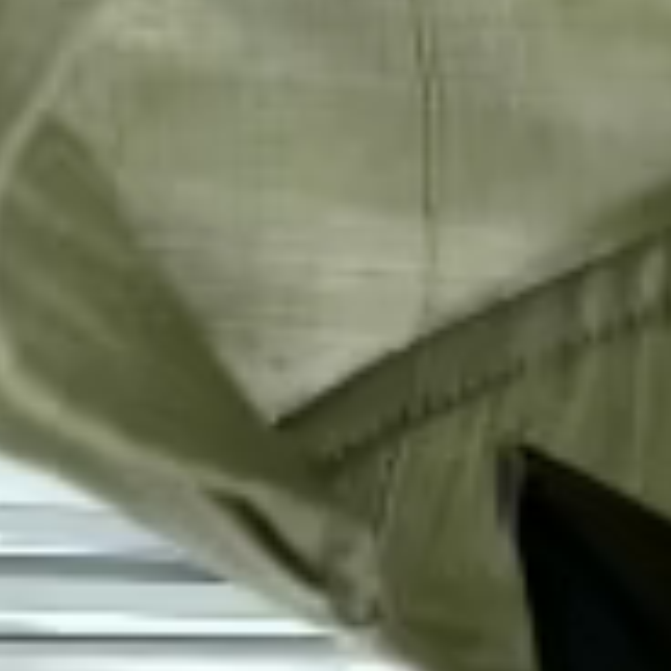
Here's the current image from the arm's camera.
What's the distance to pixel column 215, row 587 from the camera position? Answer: 287 mm
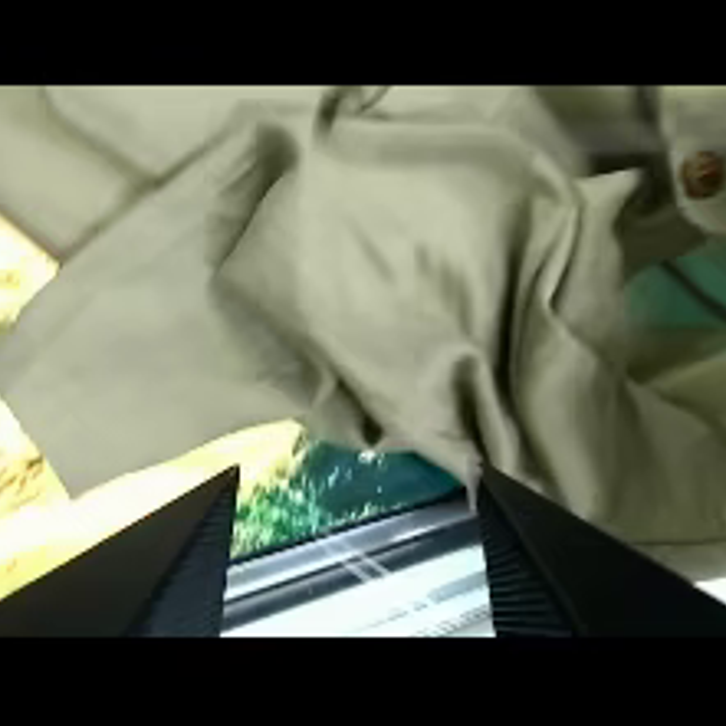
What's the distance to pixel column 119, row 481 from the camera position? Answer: 309 mm
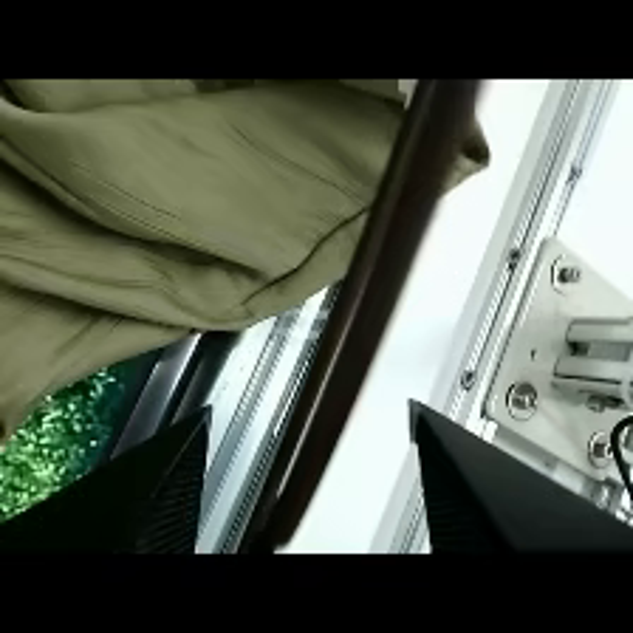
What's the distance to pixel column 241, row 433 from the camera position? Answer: 288 mm
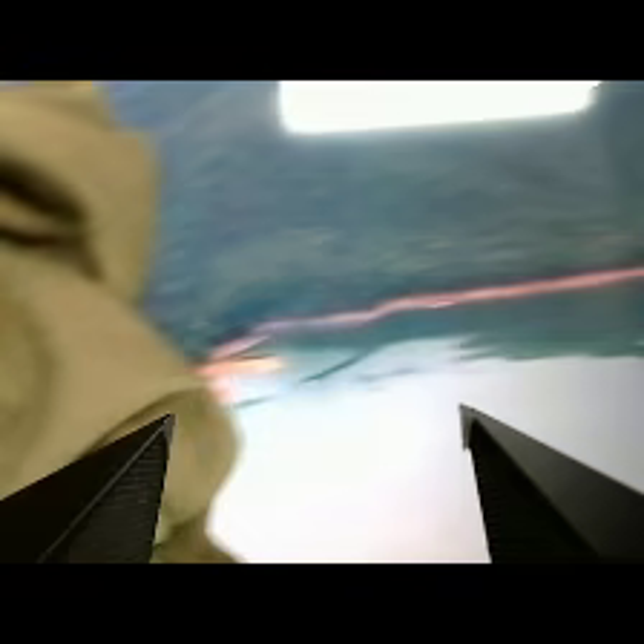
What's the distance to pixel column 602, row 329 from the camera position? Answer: 363 mm
